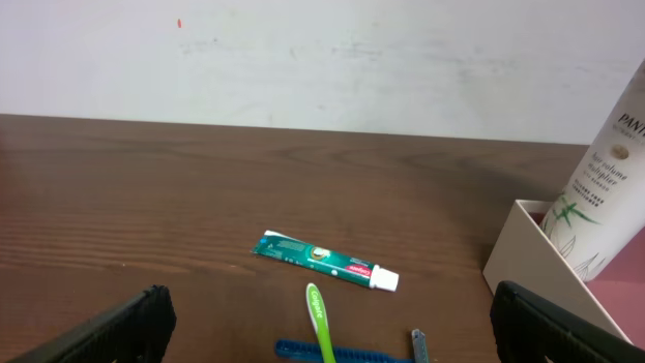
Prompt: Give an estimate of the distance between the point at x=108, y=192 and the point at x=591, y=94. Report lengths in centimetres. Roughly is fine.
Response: Roughly 79 cm in a straight line.

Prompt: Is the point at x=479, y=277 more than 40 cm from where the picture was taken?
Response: nope

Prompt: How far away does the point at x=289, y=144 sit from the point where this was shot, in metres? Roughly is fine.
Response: 0.56 m.

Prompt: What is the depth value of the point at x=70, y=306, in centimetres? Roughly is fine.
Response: Somewhere near 27 cm.

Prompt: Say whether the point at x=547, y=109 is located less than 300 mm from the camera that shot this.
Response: nope

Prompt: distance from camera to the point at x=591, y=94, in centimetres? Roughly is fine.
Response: 60 cm.

